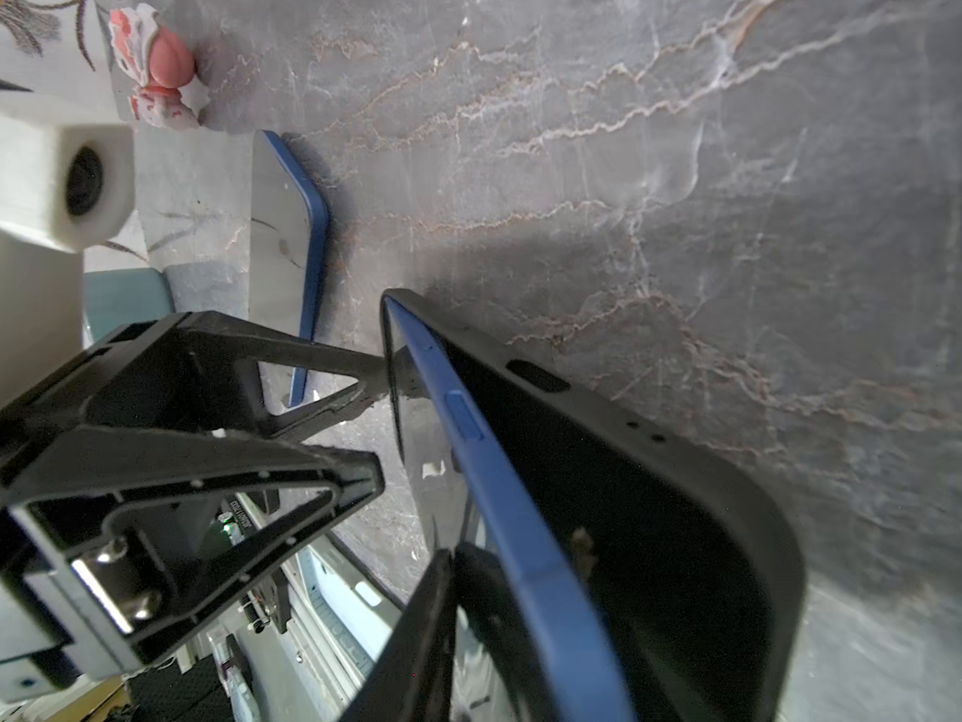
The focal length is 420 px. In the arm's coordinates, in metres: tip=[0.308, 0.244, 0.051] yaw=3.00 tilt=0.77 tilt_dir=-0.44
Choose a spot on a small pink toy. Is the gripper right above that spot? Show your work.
Small pink toy: pixel (153, 54)
Spot straight below the gripper: (603, 487)
Offset right in the picture ≈ -0.290 m
Offset up in the picture ≈ 0.156 m
Picture right, in the arm's axes = (cos(yaw), sin(yaw)) = (cos(3.00), sin(3.00)) = (-0.990, 0.141)
Picture up, in the arm's axes = (-sin(yaw), cos(yaw)) = (-0.141, -0.990)
Move = offset right · picture right + offset up · picture up = -0.290 · (-0.990, 0.141) + 0.156 · (-0.141, -0.990) = (0.265, -0.195) m
New position = tip + move = (0.308, 0.244) + (0.265, -0.195) = (0.573, 0.049) m
Length of the move = √(0.265² + (-0.195)²) = 0.329 m
Lined up (within 0.02 m)? 0.329 ≥ 0.02, so no
